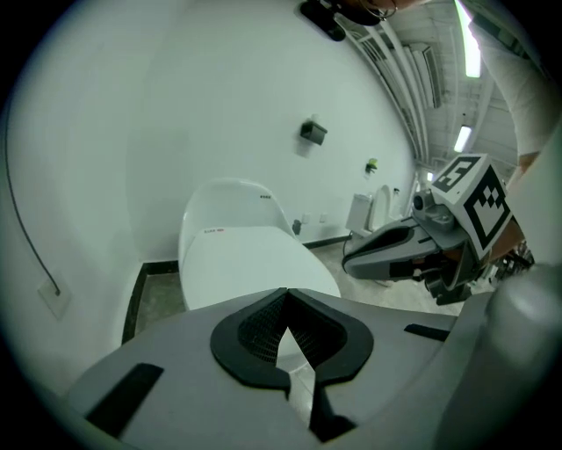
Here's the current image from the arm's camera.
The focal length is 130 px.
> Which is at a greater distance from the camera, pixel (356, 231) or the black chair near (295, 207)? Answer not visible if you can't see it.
not visible
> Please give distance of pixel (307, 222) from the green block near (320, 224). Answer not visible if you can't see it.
not visible
